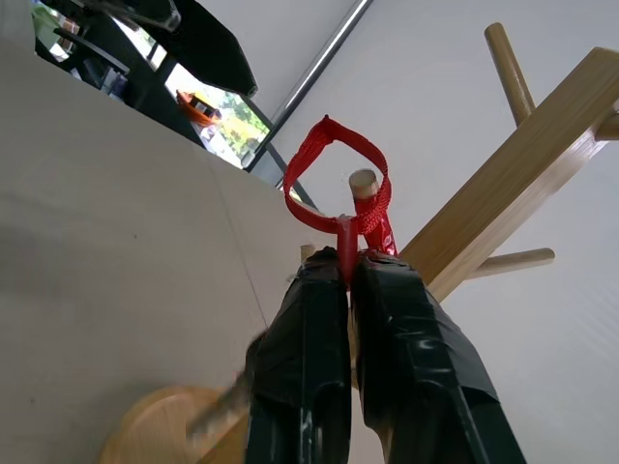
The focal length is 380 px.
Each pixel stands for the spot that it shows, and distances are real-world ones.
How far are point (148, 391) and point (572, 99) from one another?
0.885 feet

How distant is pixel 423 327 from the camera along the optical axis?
0.204 ft

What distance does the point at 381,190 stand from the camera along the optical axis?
0.338 feet

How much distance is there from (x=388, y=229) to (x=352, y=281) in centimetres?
3.1

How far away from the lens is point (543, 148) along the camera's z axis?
135 millimetres

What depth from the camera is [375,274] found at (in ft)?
0.247

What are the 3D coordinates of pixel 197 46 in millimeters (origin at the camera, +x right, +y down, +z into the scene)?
(-49, -85, 175)

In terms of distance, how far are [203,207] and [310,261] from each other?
0.431m

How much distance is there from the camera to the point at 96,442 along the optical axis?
0.201 metres

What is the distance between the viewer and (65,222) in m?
0.312

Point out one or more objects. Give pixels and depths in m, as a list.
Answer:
- branch peg (363, 182): 0.102 m

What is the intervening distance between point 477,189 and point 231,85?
0.385ft

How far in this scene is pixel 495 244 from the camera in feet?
0.457

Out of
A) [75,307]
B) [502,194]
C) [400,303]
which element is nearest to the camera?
[400,303]

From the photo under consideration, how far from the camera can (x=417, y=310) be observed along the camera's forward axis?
0.065 m

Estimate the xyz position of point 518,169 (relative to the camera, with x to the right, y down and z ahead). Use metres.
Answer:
(0.077, -0.022, 0.136)

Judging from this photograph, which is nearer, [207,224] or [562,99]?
[562,99]

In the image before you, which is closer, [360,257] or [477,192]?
[360,257]
